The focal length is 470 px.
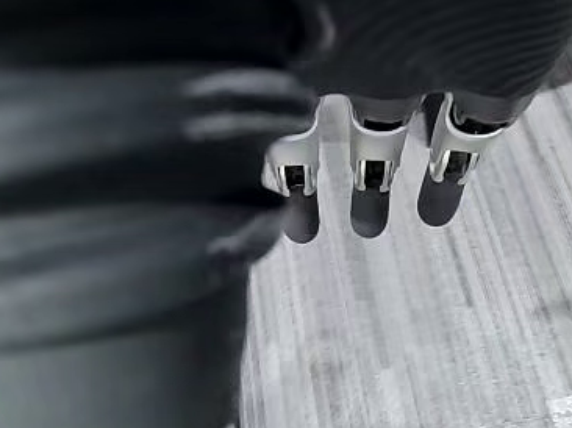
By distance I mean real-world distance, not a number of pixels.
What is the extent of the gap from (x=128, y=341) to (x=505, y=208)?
596 millimetres

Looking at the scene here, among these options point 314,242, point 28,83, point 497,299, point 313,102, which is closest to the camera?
point 28,83

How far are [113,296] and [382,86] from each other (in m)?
0.05

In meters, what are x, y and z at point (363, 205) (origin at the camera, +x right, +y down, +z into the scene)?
(0.027, -0.003, 0.164)

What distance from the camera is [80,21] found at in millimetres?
45

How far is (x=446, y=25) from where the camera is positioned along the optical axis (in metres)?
0.07

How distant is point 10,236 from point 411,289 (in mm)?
579

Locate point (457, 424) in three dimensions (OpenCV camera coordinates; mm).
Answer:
(197, 244, 510)

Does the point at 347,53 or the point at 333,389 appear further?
the point at 333,389

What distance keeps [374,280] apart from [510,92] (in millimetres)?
545

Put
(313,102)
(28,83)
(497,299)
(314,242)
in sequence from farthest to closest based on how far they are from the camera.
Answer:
1. (314,242)
2. (497,299)
3. (313,102)
4. (28,83)

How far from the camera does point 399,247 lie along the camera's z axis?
61.7 centimetres

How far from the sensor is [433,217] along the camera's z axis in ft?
0.55

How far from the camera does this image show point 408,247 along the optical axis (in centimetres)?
61.0

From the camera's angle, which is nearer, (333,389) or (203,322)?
(203,322)

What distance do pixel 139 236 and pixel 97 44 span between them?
0.02 meters

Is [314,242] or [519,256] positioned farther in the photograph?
[314,242]

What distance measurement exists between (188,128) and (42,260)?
0.02m

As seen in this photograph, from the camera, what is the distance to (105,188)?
5.2 cm

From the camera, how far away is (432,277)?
58.3cm

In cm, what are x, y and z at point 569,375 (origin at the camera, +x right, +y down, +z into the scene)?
(31.3, 17.9, 47.9)

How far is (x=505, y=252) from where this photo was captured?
55.4cm

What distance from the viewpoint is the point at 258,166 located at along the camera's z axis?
0.205ft
